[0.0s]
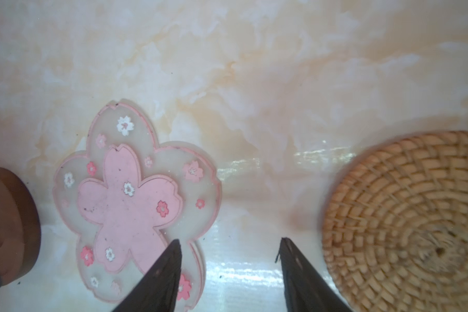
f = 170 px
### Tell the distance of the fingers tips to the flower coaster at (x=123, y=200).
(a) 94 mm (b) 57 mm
a

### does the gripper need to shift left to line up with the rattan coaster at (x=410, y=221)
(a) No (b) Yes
a

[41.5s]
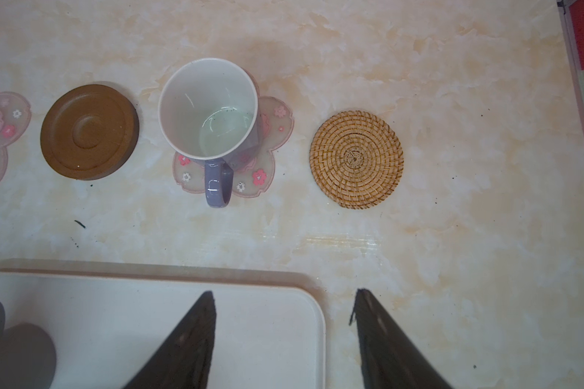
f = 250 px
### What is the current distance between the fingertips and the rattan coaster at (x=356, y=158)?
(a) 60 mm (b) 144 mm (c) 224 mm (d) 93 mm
c

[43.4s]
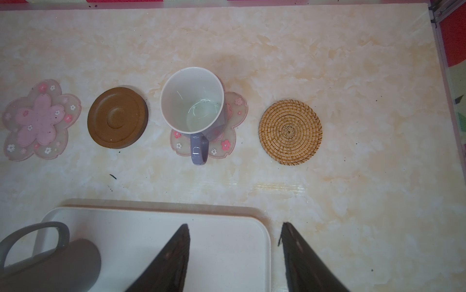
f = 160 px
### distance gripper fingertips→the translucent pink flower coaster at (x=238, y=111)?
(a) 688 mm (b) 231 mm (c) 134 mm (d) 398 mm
b

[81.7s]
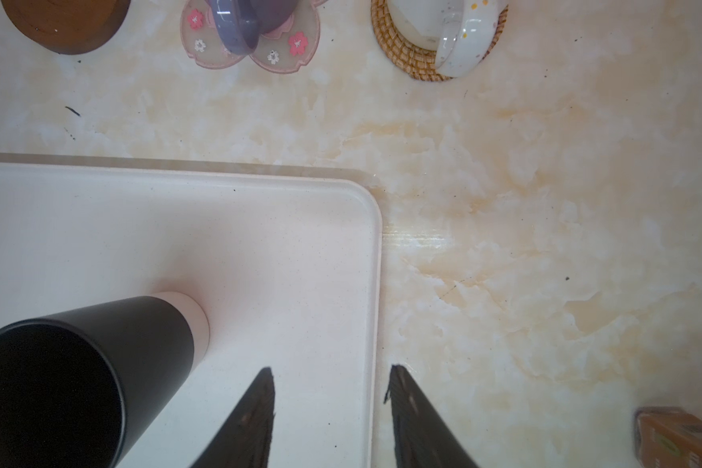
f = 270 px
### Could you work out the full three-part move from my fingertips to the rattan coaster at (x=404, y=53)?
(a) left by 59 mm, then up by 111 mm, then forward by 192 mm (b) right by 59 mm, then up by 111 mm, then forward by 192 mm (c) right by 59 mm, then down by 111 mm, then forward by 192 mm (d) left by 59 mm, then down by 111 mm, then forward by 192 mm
b

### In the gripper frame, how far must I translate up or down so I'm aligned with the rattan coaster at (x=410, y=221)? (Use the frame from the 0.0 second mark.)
up by 18 mm

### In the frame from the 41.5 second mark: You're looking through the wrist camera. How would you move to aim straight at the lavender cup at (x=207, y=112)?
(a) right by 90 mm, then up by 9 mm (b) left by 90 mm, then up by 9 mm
b

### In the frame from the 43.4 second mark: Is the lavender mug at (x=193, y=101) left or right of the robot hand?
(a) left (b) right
a

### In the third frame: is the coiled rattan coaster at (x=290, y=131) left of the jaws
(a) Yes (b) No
b

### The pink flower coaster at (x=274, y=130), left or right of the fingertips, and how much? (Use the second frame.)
left by 12 mm

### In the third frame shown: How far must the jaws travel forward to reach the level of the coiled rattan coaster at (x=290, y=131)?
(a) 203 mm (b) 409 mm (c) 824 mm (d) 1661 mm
a

